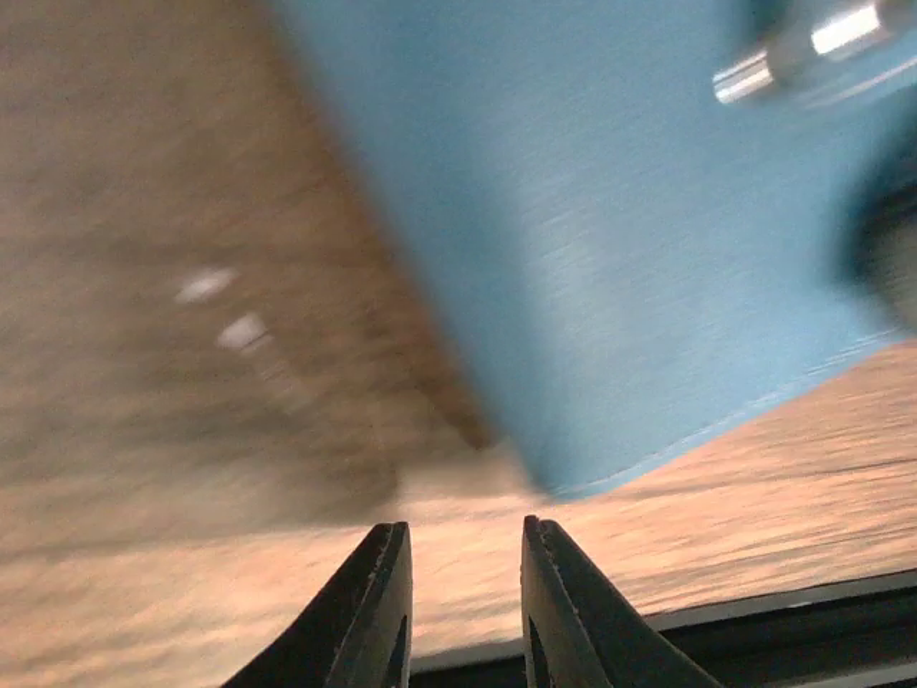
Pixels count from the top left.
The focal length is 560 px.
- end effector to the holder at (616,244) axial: 0.8cm.
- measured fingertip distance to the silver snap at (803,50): 9.0cm.
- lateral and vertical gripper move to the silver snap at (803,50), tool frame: Right 4.5cm; up 7.6cm.
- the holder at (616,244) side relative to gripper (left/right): Right.
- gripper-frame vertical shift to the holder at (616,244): Up 5.1cm.
